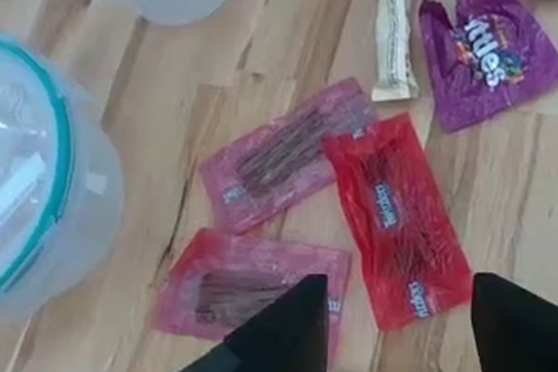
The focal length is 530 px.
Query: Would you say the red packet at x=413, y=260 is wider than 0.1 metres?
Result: No
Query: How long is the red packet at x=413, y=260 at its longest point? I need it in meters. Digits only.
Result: 0.113
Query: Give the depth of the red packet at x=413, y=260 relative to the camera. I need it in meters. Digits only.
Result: 0.288
